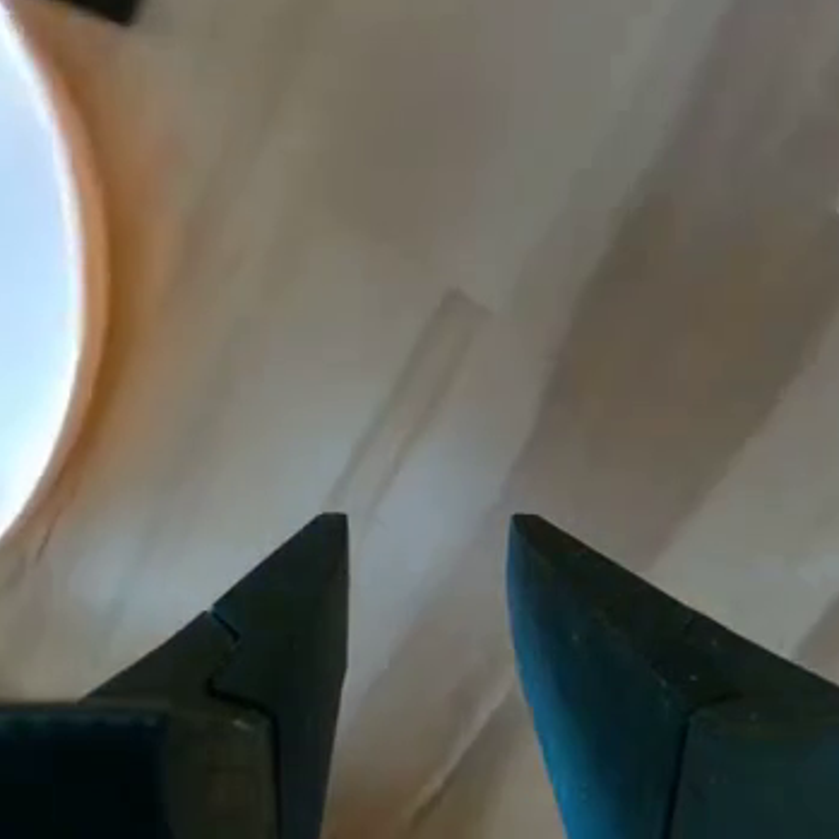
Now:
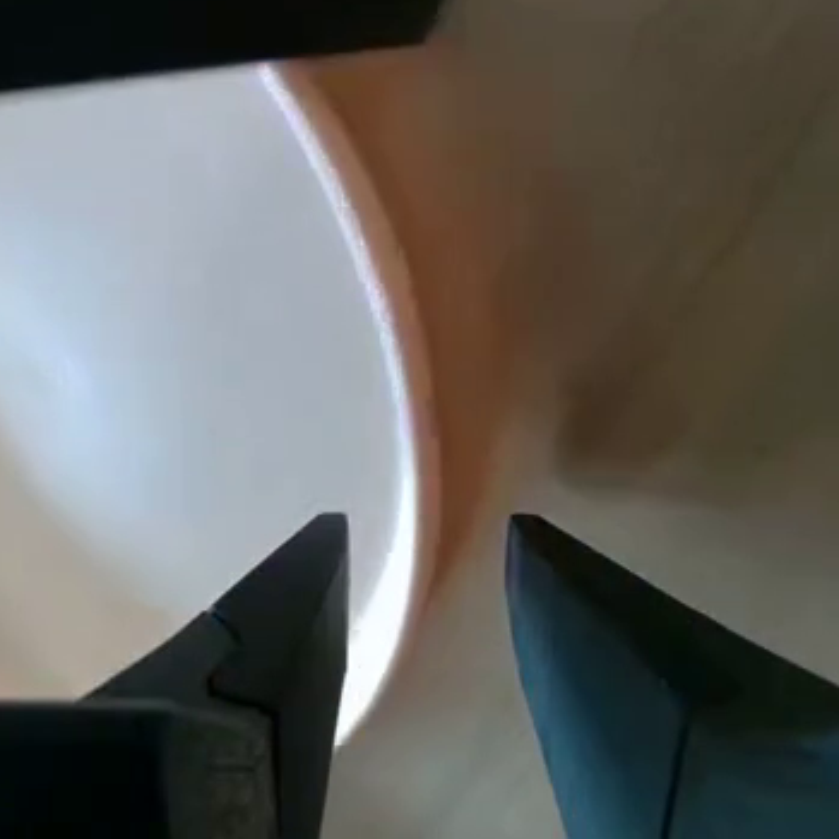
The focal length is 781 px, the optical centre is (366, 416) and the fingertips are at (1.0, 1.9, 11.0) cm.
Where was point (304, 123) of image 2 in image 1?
[36, 78]
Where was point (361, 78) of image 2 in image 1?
[82, 57]
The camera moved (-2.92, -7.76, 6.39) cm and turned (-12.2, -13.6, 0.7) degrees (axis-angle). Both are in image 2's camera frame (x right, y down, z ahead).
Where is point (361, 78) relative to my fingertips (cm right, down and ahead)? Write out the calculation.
Same point in image 1: (82, 57)
Lens distortion: small
Corrected for the turn = (82, 57) rotated by (12.2, 13.6, -0.7) degrees = (251, -137)
Disparity in y = -137 - 78 = -215 px
Pixels from centre = -137 - 416 = -553 px
Depth = (focal length * move down - pixels from centre * move ahead) / disparity = (781 * (-7.76) - (-553) * 6.39) / (-215) = (-6060.56 - (-3533.67)) / (-215) = -2526.89 / (-215) = 11.8 cm
Right of the camera = (x - centre x) * depth / focal length = (361 - 366) * 11.8 / 781 = -0.1 cm
Down from the camera = (y - centre y) * depth / focal length = (78 - 416) * 11.8 / 781 = -5.1 cm
From the fingertips = (right, down, depth) - fingertips = (-0.1, -5.1, 11.8) - (1.0, 1.9, 11.0) = (-1.1, -7.0, 0.8) cm
Is that point where the fingertips would close? no
